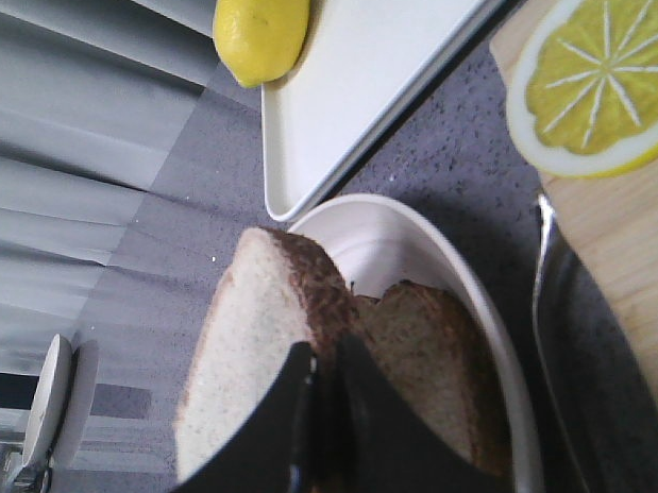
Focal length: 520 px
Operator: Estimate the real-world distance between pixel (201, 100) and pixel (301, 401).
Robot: 0.564 m.
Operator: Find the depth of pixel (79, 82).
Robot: 0.579 m.
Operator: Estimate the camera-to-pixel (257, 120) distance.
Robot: 0.413 m.
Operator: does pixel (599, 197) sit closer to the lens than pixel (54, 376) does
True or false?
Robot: True.
